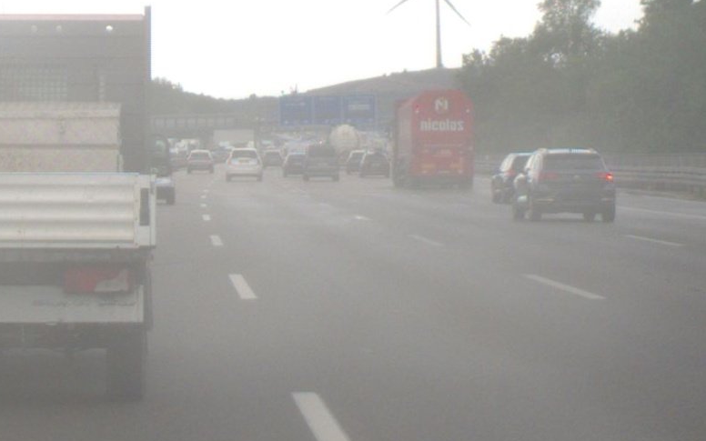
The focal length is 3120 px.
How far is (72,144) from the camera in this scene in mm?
17429

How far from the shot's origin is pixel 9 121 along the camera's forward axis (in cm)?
1741

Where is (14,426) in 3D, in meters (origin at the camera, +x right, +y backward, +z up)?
(-1.86, -17.08, -1.13)

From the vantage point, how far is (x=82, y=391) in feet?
55.0

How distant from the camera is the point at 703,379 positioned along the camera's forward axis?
2085 cm

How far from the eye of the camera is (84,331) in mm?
15784

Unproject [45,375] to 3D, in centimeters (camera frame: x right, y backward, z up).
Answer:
(-165, -1677, -83)

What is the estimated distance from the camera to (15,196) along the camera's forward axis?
15423mm

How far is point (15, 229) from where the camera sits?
15.4 meters

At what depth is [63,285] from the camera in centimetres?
1581

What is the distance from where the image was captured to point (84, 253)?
609 inches

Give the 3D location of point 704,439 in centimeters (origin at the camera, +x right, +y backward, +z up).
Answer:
(187, -1677, -116)
